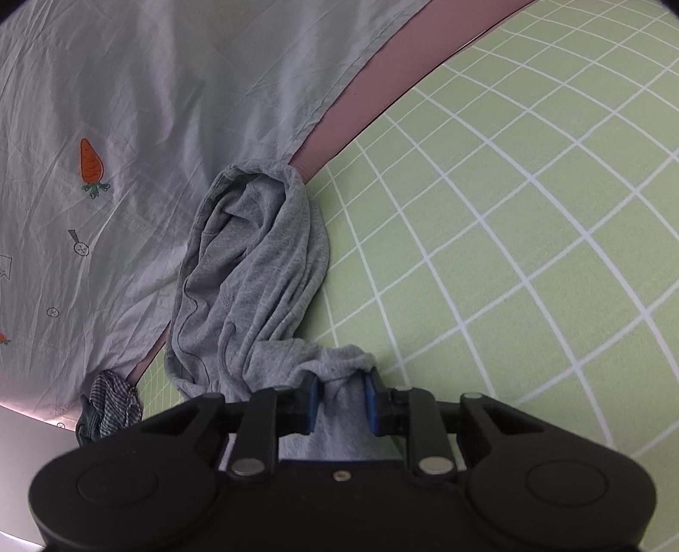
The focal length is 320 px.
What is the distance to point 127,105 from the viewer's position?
224 mm

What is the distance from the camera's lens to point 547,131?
0.148 meters

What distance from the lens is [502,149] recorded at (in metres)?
0.167

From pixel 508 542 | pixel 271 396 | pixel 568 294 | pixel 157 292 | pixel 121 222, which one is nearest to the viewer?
pixel 508 542

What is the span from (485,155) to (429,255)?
74 millimetres

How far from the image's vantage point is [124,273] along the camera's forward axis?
0.387m

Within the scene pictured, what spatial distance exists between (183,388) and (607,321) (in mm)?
326

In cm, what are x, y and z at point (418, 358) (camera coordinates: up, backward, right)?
(-4.1, -15.5, 4.0)

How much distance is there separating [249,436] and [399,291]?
0.132 m

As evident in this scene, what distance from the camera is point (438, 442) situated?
62 mm

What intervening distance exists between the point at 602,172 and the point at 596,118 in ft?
0.139

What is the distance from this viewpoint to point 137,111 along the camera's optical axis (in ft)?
0.763

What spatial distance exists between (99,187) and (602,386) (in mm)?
432

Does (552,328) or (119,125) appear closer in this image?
(552,328)

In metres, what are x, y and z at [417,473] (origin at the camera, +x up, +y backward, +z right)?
(-0.037, -0.051, 0.015)

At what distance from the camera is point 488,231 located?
156 millimetres

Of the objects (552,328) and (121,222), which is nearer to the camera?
(552,328)

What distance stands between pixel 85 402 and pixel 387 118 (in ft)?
2.446

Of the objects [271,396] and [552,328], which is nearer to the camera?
[271,396]

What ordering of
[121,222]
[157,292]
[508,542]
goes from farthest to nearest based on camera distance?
[157,292]
[121,222]
[508,542]

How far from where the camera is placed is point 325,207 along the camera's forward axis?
0.903ft

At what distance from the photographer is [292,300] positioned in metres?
0.218

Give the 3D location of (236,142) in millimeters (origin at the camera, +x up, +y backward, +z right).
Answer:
(135, -295, -104)
